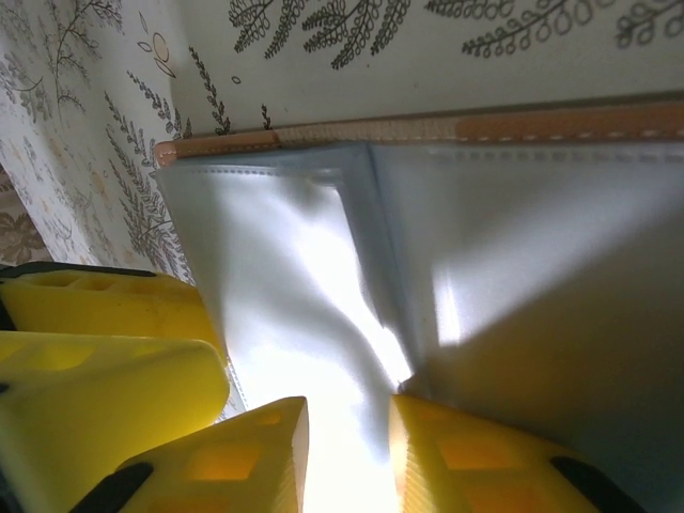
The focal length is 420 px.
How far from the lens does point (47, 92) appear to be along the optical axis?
0.202m

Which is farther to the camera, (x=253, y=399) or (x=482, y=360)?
(x=253, y=399)

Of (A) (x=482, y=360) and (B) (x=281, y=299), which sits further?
(B) (x=281, y=299)

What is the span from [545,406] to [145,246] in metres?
0.187

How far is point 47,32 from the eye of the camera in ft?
0.542

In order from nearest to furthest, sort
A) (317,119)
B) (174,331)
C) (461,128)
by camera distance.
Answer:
(461,128) < (317,119) < (174,331)

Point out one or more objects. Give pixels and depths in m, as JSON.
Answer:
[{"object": "bright sleeve page", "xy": [290, 279], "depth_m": 0.093}]

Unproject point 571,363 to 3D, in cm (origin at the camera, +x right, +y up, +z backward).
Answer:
(3.5, -1.6, -6.3)

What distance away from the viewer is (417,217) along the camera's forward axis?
7.2cm

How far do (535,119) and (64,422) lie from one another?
85 millimetres

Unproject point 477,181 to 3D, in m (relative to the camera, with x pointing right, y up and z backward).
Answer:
(0.019, 0.011, -0.061)

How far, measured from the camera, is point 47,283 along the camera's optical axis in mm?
118

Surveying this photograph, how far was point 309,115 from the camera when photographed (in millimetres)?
83

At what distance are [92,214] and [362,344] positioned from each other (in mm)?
229

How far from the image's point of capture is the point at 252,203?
88 mm

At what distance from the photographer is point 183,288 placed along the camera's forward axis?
12.5 centimetres

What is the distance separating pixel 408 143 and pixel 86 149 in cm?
19.2

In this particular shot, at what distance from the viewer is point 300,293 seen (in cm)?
9.3
